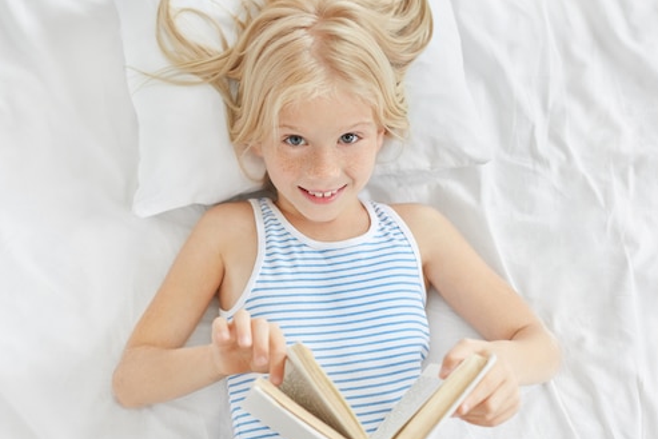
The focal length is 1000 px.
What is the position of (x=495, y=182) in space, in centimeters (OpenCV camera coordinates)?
(26, -6, 156)

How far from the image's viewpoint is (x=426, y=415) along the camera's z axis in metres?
1.03

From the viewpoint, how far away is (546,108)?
1588mm

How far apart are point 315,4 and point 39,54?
0.47m

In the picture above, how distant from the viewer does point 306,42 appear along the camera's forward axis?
131 cm

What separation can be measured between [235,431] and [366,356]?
201 millimetres

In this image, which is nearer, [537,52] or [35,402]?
[35,402]

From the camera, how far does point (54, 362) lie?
54.3 inches

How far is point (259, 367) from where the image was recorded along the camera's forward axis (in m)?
1.13

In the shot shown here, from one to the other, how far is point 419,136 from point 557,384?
41 cm

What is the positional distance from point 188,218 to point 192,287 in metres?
0.15

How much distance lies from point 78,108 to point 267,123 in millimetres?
368

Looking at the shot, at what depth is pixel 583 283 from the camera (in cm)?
148

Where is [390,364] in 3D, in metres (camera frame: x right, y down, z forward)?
(0.08, 0.20, 1.36)

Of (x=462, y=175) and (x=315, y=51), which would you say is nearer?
(x=315, y=51)

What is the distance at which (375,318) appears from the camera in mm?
1386

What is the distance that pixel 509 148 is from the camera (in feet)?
5.18

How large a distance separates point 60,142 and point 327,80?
0.46m

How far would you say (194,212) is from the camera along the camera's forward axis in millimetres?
1498

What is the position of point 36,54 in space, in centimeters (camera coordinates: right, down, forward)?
(-45, -25, 154)
